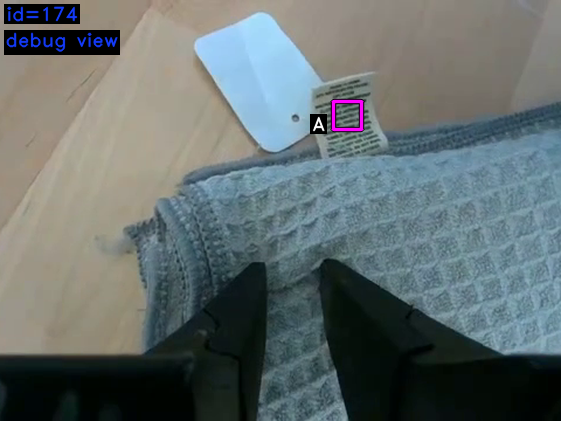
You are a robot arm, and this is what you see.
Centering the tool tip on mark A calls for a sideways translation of 25 mm to the right.
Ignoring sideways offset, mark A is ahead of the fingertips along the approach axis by 47 mm.
